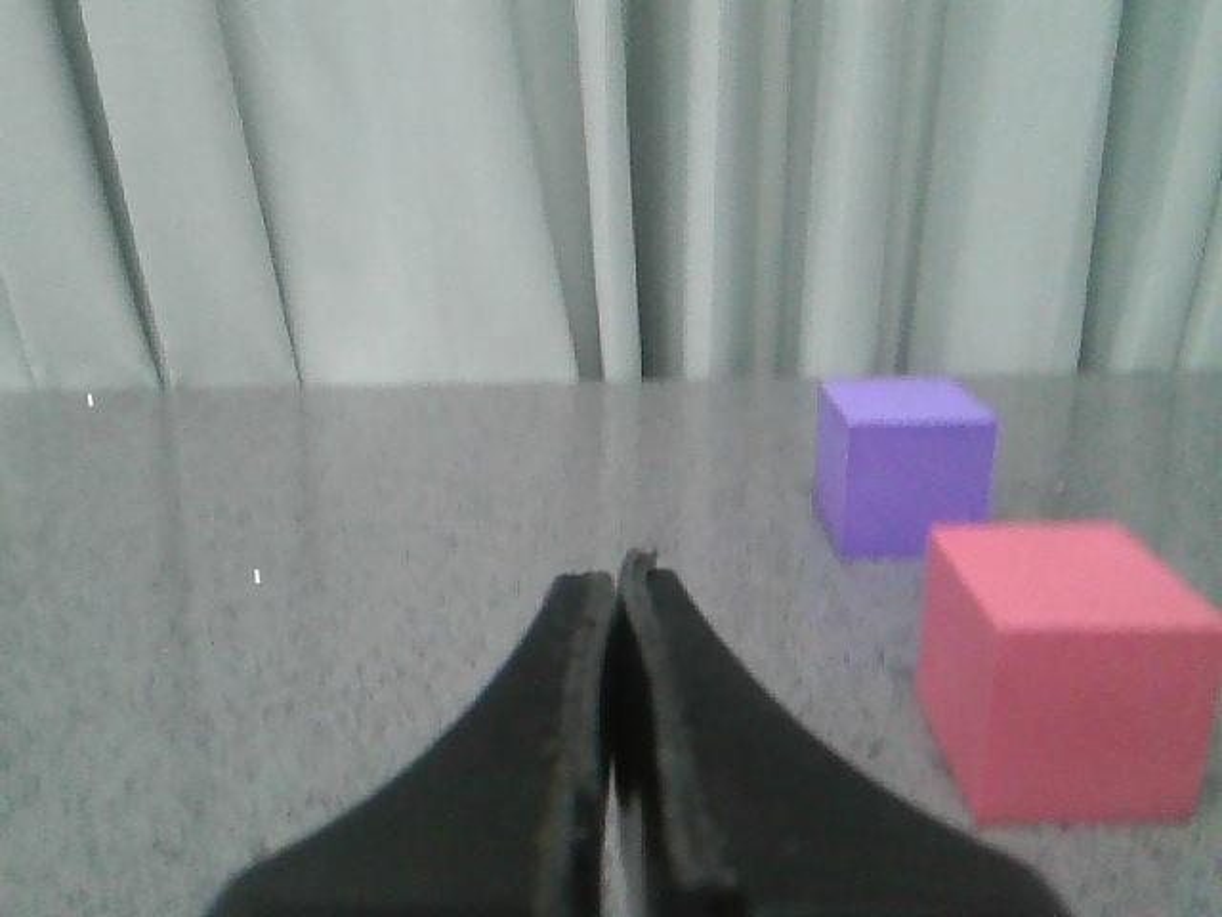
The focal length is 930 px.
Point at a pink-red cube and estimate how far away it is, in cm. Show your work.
Location: (1072, 663)
Endpoints: (1067, 524), (1072, 820)
Span in the image = √((1072 - 1067)² + (820 - 524)²) = 296 px
True span ≈ 8.5 cm
Distance = focal length · true span / span in the image = 930 · 8.5 / 296 = 26.7 cm
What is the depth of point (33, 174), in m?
0.61
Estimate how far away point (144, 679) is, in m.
0.33
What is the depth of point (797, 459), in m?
0.52
